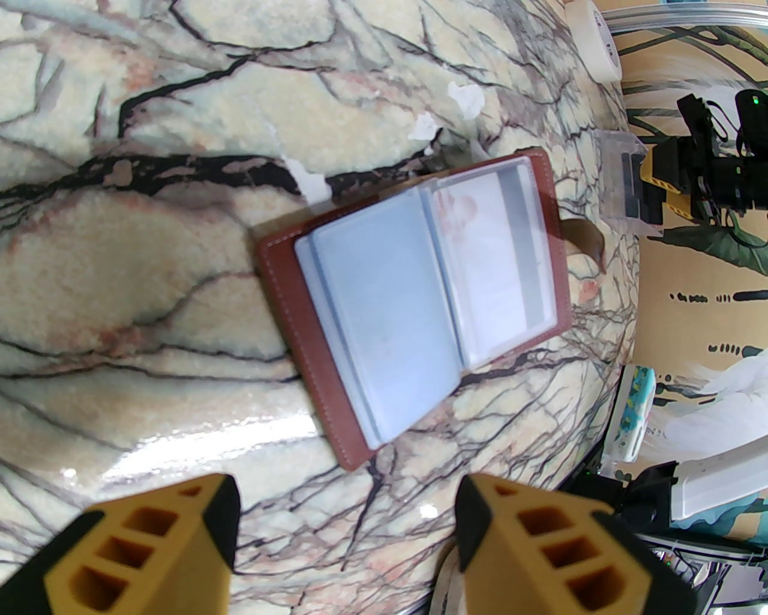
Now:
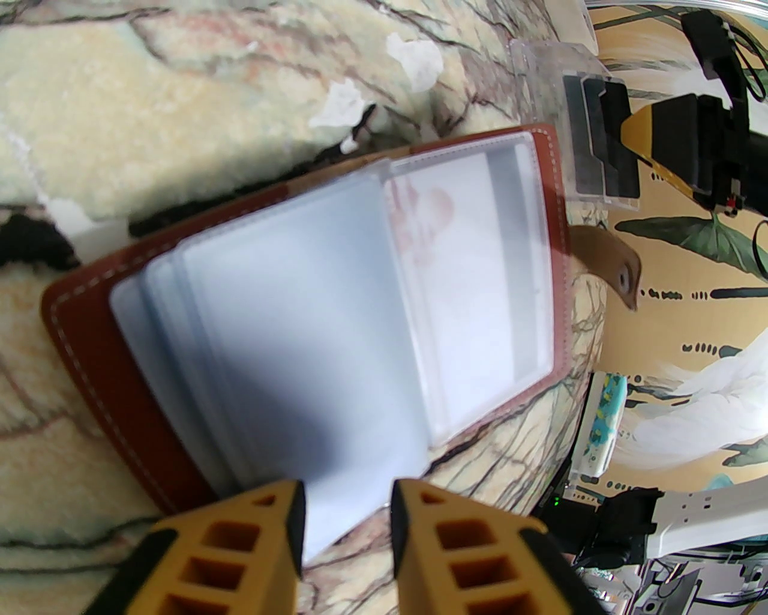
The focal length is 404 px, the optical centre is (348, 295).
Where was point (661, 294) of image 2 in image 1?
[689, 298]
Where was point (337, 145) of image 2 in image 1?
[422, 150]
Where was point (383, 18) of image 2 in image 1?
[445, 72]
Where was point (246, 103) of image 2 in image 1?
[376, 124]
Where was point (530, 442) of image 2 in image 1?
[561, 401]
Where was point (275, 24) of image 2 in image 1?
[387, 79]
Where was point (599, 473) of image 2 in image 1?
[628, 458]
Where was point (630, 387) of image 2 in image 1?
[661, 385]
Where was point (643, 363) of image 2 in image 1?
[673, 362]
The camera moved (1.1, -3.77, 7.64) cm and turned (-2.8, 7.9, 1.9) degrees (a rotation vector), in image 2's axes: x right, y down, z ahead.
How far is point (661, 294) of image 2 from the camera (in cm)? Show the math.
Match in image 1: (689, 298)
Lens distortion: too large to triangulate
Depth by eye ≈ 49.0 cm
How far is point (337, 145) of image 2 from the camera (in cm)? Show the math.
Match in image 1: (422, 150)
Lens distortion: too large to triangulate
Depth by eye ≈ 10.3 cm
